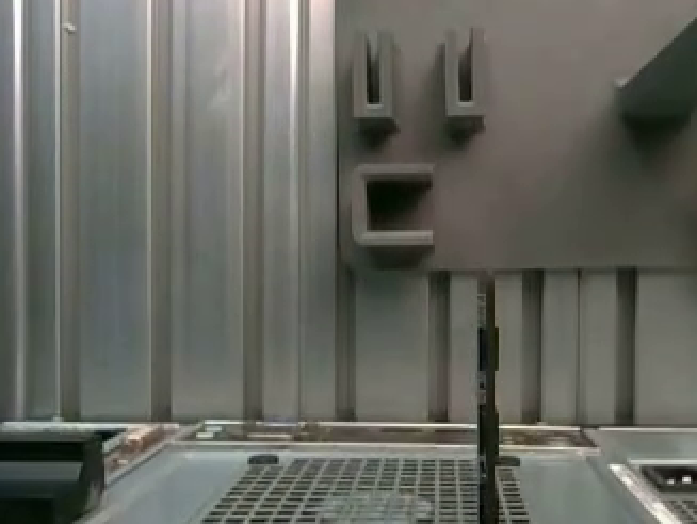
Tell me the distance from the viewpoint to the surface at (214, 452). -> The depth is 0.305 m.
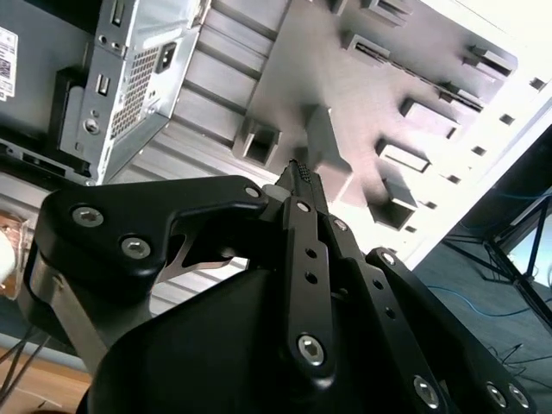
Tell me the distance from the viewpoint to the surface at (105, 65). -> The depth is 0.176 m.
